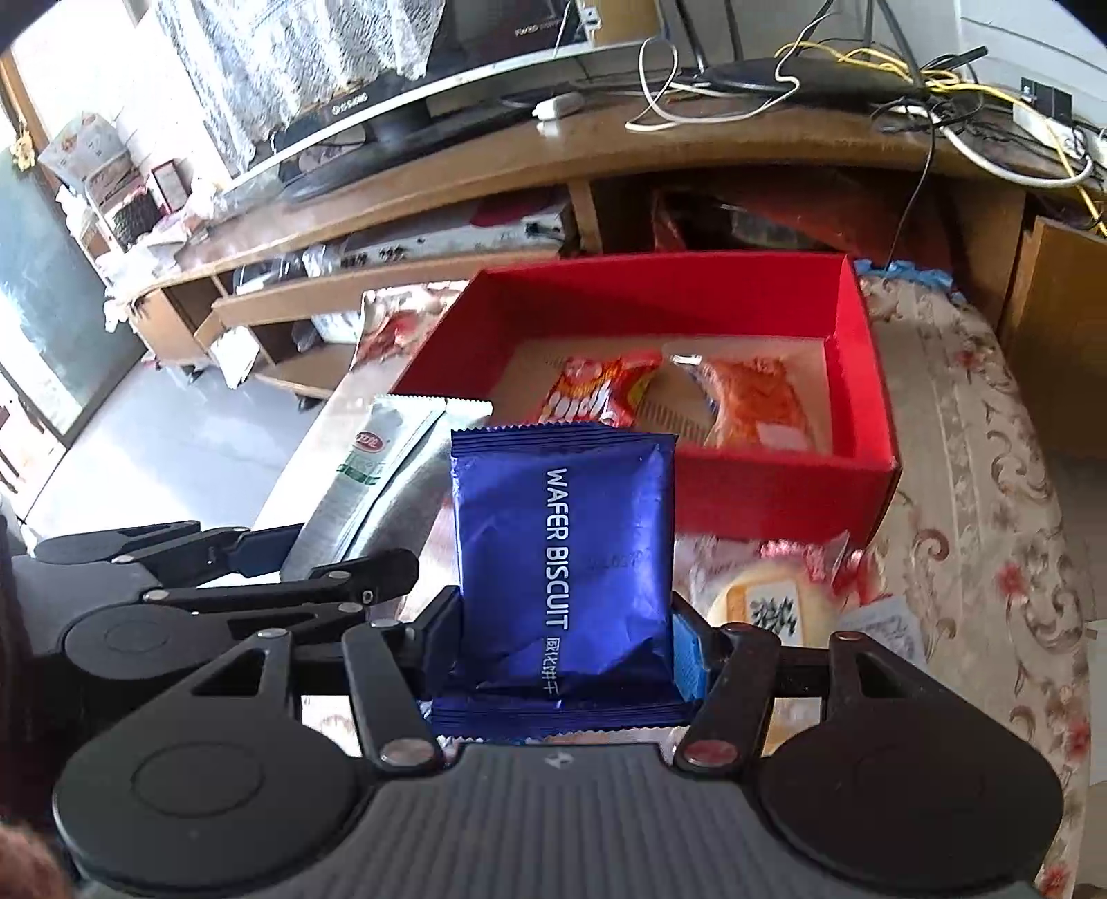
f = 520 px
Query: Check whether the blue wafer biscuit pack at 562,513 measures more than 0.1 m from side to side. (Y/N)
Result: N
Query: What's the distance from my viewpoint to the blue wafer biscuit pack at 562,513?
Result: Around 0.13 m.
